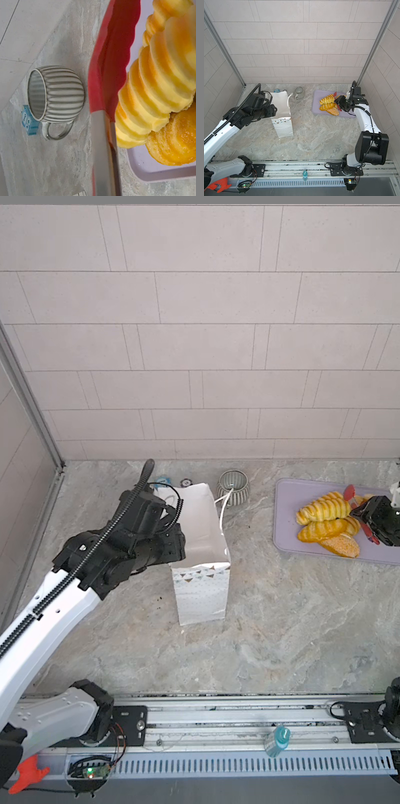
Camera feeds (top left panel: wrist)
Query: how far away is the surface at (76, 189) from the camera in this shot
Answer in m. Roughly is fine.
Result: 0.48 meters
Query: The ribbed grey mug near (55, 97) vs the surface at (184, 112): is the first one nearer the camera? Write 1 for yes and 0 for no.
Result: 0
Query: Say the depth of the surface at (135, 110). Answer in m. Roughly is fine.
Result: 0.18 meters
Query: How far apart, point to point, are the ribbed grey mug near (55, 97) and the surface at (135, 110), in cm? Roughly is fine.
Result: 24 centimeters
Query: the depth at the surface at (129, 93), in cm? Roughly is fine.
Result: 18 centimeters
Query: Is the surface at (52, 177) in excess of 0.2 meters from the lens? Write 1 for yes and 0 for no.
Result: 1
